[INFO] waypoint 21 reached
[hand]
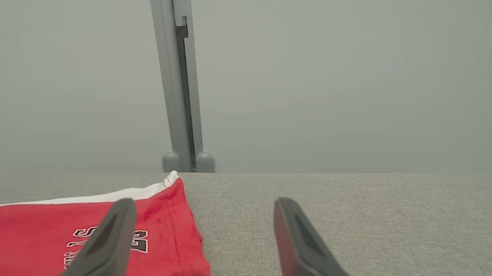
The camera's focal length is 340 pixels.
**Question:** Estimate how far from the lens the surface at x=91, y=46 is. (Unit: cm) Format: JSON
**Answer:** {"answer_cm": 63.6}

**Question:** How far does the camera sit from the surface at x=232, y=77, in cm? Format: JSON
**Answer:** {"answer_cm": 65.3}

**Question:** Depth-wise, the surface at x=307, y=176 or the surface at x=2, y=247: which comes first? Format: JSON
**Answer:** {"answer": "surface at x=2, y=247"}

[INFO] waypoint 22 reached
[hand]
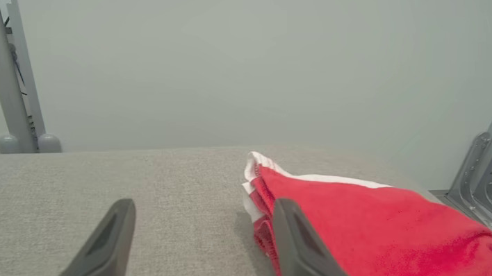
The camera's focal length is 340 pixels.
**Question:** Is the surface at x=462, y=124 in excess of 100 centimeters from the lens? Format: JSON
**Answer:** {"answer": false}

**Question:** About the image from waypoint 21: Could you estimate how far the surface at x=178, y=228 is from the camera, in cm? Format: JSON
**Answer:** {"answer_cm": 25.7}

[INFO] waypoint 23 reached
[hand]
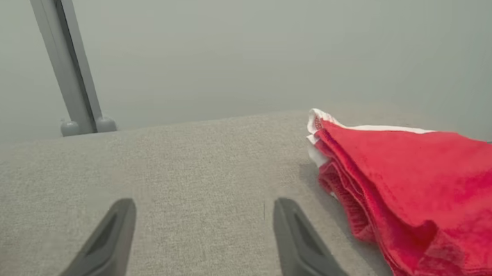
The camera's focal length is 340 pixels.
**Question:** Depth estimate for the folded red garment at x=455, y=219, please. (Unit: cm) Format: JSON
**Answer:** {"answer_cm": 20.7}

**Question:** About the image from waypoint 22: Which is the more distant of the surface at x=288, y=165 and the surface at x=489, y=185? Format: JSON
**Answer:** {"answer": "surface at x=489, y=185"}

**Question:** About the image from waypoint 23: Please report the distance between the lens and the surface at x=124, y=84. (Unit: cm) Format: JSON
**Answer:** {"answer_cm": 67.8}

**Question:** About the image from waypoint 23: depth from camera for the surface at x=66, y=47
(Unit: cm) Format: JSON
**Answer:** {"answer_cm": 62.9}

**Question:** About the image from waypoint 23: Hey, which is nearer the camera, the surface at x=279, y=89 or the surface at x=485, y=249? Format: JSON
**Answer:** {"answer": "surface at x=485, y=249"}

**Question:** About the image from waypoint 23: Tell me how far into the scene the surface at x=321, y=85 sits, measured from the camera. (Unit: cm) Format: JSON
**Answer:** {"answer_cm": 76.8}

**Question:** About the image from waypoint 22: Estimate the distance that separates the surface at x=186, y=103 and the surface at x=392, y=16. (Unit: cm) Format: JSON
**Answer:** {"answer_cm": 40.2}

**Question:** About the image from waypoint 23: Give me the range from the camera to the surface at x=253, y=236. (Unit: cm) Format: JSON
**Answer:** {"answer_cm": 23.7}

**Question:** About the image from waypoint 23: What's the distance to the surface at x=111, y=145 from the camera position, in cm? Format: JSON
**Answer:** {"answer_cm": 35.8}

